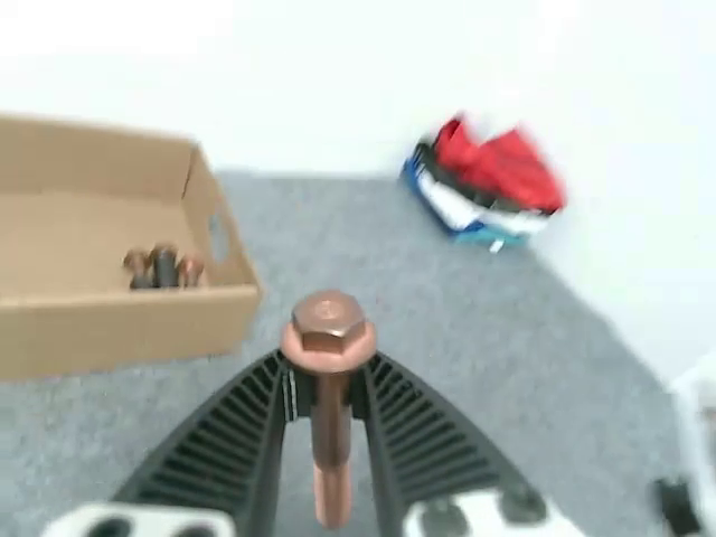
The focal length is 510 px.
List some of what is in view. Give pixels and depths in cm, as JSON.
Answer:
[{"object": "white wall", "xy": [337, 78], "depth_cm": 59.0}]

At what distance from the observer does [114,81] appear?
468mm

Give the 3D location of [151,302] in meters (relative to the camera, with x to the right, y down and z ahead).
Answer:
(-0.118, 0.023, 0.306)

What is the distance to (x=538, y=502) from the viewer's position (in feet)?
0.238

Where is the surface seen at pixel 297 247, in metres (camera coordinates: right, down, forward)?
(-0.050, -0.016, 0.503)

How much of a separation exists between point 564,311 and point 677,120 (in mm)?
262

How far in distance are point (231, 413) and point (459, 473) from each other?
0.044 m

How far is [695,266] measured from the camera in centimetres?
61.5

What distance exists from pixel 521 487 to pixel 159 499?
5.5cm

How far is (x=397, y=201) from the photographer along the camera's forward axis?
640 mm

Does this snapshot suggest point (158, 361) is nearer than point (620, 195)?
Yes

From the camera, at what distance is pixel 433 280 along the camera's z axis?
1.856ft

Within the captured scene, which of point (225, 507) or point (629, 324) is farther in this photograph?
point (629, 324)

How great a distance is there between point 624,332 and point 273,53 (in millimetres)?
569

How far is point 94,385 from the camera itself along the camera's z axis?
1.029 feet

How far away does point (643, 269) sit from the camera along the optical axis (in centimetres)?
65.5

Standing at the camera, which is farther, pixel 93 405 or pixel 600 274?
pixel 600 274

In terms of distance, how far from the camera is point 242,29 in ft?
1.619
